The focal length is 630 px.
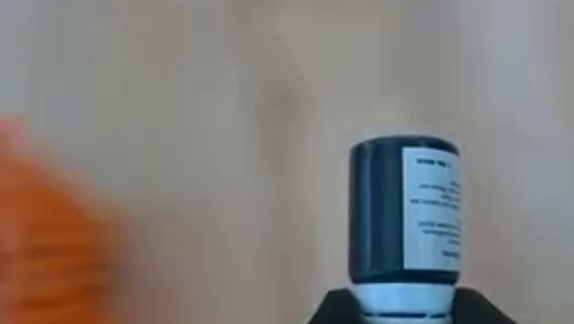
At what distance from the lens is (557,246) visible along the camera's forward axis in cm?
15.5

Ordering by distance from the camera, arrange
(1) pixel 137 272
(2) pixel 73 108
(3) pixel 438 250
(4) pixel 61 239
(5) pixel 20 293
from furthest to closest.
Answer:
(2) pixel 73 108
(1) pixel 137 272
(4) pixel 61 239
(5) pixel 20 293
(3) pixel 438 250

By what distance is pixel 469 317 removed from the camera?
89 mm

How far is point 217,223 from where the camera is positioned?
0.20 metres

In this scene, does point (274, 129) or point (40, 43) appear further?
point (40, 43)

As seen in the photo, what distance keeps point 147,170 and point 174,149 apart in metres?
0.01

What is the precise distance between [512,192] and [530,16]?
0.05m

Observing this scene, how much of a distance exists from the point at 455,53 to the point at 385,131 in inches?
1.21

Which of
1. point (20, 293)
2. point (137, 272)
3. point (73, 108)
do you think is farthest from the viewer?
point (73, 108)

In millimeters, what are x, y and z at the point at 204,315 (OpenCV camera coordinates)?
(-25, 47, 194)

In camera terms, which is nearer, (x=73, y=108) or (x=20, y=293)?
(x=20, y=293)

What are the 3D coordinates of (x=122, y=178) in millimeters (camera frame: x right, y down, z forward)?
(-56, 6, 225)

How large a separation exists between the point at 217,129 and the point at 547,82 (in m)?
0.10

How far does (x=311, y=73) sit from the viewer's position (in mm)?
205

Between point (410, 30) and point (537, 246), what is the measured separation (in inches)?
3.03

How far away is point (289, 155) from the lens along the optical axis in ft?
0.65

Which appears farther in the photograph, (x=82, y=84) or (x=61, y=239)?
(x=82, y=84)

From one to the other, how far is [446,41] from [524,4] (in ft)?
0.08

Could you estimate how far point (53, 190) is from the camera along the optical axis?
0.19 m

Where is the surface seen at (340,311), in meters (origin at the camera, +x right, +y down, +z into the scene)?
(0.008, 0.022, 0.092)

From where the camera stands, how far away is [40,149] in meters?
0.25

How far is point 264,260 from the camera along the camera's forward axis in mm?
191

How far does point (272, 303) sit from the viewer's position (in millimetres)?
185
